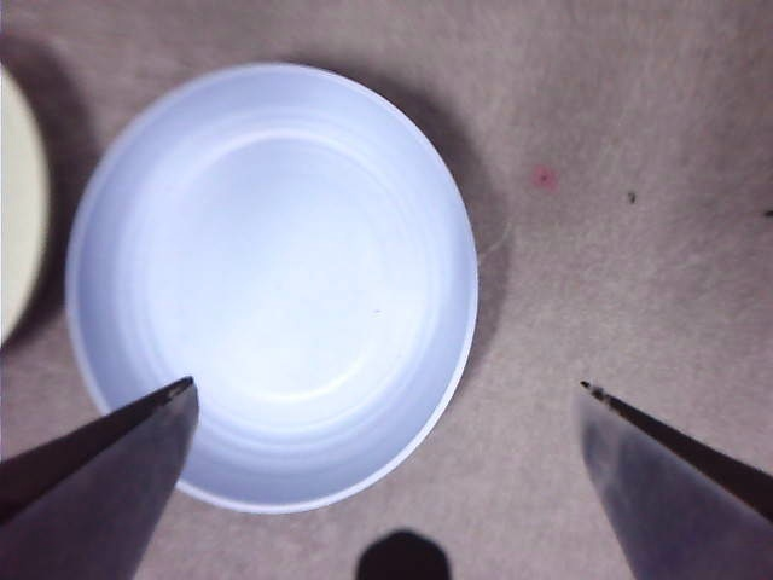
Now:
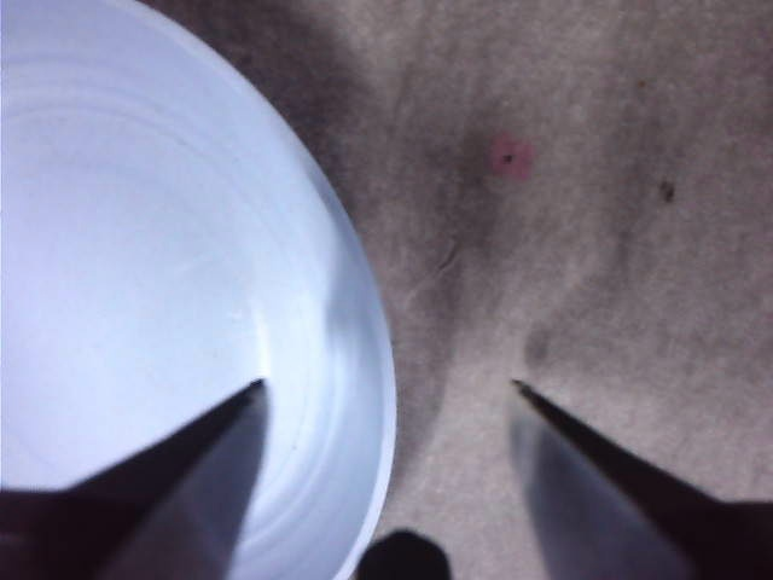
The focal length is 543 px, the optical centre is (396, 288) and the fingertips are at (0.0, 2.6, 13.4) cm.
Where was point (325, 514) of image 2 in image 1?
[414, 400]
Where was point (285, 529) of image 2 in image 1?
[386, 415]
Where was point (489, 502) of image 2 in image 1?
[525, 395]
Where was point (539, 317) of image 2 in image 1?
[559, 269]
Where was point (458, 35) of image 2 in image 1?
[518, 115]
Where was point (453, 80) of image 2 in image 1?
[515, 137]
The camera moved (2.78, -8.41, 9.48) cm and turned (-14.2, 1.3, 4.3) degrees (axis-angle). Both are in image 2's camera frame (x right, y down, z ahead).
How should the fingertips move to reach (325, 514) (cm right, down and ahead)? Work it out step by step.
In image 1: (414, 400)
Lens distortion: small
Corrected for the turn = (414, 400) rotated by (14.2, -1.3, -4.3) degrees = (405, 263)
Shift in y = 263 − 514 = -251 px
Pixels from centre = 263 − 288 = -25 px
Depth = (focal length × move down − pixels from centre × move ahead) ÷ shift = (543 × (-8.41) − (-25) × 9.48) ÷ (-251) = (-4566.63 − (-237)) ÷ (-251) = -4329.63 ÷ (-251) = 17.2 cm
Right of the camera = (x − centre x) × depth ÷ focal length = (325 − 396) × 17.2 ÷ 543 = -2.2 cm
Down from the camera = (y − centre y) × depth ÷ focal length = (514 − 288) × 17.2 ÷ 543 = 7.2 cm
From the fingertips = (right, down, depth) − fingertips = (-2.2, 7.2, 17.2) − (0.0, 2.6, 13.4) = (-2.2, 4.6, 3.8) cm
Between the fingers? no
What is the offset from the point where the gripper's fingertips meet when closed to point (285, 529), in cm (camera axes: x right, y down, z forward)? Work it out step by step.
In image 1: (386, 415)
Lens distortion: small
Corrected for the turn = (386, 415) rotated by (14.2, -1.3, -4.3) degrees = (378, 279)
Shift in y = 279 − 529 = -250 px
Pixels from centre = 279 − 288 = -9 px
Depth = (focal length × move down − pixels from centre × move ahead) ÷ shift = (543 × (-8.41) − (-9) × 9.48) ÷ (-250) = (-4566.63 − (-85.32)) ÷ (-250) = -4481.31 ÷ (-250) = 17.9 cm
Right of the camera = (x − centre x) × depth ÷ focal length = (285 − 396) × 17.9 ÷ 543 = -3.7 cm
Down from the camera = (y − centre y) × depth ÷ focal length = (529 − 288) × 17.9 ÷ 543 = 7.9 cm
From the fingertips = (right, down, depth) − fingertips = (-3.7, 7.9, 17.9) − (0.0, 2.6, 13.4) = (-3.7, 5.3, 4.5) cm
Between the fingers? no
